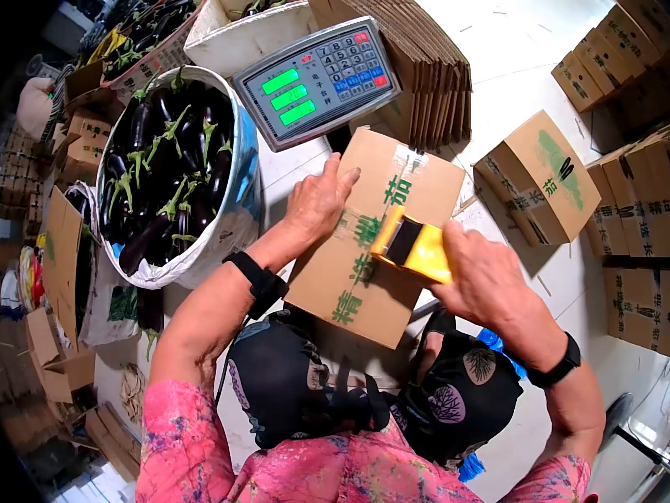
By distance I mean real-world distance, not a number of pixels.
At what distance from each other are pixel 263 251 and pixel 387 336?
0.206m

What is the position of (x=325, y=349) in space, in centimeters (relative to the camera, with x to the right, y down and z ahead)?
(-3.1, 26.8, 67.6)

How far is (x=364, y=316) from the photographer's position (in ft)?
1.161

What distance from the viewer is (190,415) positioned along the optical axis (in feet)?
0.556

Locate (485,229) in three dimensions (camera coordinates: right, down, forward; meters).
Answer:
(0.406, -0.064, 0.615)

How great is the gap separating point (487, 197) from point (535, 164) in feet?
0.658

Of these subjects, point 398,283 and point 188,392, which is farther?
point 398,283

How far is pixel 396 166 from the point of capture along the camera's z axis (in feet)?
1.168

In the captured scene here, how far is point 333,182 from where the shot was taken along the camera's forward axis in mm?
347

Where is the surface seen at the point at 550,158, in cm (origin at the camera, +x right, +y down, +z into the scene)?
(49.8, -22.8, 41.6)

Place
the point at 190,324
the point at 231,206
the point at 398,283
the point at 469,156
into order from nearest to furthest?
the point at 190,324, the point at 398,283, the point at 231,206, the point at 469,156

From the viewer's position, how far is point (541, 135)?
1.370 feet

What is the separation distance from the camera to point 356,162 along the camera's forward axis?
366 mm

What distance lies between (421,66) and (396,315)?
36.9 centimetres

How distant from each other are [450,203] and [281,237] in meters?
0.241

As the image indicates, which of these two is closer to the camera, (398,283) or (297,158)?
(398,283)

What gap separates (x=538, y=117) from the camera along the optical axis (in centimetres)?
41.6

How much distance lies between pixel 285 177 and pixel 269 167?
0.060m

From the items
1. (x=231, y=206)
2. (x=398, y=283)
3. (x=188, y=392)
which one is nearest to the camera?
(x=188, y=392)

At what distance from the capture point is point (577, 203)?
0.402 m

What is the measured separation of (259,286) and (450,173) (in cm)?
30.8

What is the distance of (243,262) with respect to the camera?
0.292 meters

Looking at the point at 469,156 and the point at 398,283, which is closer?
the point at 398,283
